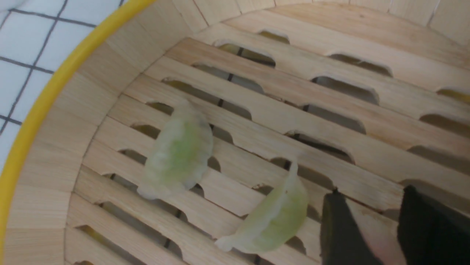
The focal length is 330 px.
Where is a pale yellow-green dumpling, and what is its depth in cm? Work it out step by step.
Pixel: (175, 168)
Edge pixels: (156, 198), (203, 116)
Span in pixels = √((203 − 156)² + (198 − 116)²) = 95 px
True span ≈ 4.5 cm
Depth = focal length × true span / span in pixels = 330 × 4.5 / 95 = 15.6 cm
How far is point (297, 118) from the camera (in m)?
0.15
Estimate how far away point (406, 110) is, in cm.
14.2
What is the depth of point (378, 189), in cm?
13.2
